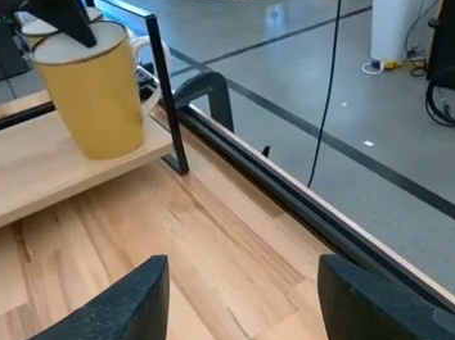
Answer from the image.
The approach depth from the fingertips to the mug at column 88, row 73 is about 304 mm.
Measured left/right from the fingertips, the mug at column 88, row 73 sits 123 mm left.
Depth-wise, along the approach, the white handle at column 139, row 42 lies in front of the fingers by 352 mm.
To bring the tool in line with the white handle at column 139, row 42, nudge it left.
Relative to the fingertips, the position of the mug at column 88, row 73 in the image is higher.
